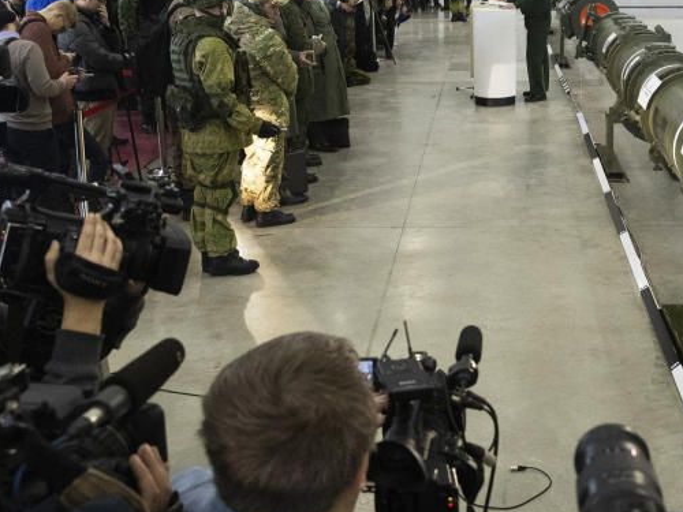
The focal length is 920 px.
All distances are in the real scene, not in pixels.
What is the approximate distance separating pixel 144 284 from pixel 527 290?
10.8 feet

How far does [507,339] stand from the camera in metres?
4.67

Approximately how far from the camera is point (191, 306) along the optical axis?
5409 millimetres

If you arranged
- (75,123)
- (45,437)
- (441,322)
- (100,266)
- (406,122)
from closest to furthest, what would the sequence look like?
(45,437)
(100,266)
(441,322)
(75,123)
(406,122)

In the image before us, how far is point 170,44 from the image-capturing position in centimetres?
607

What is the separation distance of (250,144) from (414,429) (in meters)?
4.62

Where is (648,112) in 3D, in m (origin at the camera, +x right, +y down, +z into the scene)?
(1.85, -0.87, 5.40)

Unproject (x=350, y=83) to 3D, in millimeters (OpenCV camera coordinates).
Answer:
(121, -2122, 11425)

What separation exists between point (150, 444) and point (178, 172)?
5310mm

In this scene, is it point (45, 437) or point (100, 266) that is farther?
point (100, 266)

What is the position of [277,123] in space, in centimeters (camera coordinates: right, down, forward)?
(-41, -87, 618)

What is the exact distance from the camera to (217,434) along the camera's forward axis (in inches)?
54.4

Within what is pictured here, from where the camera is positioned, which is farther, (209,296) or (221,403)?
(209,296)

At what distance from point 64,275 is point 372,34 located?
1032 cm

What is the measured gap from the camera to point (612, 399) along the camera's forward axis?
13.3 feet

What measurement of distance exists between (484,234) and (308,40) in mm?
2422

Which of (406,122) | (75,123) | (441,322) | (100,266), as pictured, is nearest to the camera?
(100,266)

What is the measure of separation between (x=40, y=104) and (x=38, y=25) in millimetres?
447

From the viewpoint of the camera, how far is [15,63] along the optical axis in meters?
5.34

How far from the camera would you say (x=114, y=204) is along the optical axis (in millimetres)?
2286

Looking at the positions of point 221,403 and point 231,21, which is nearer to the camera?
point 221,403

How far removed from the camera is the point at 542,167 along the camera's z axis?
25.1 ft

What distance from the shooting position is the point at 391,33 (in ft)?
45.4
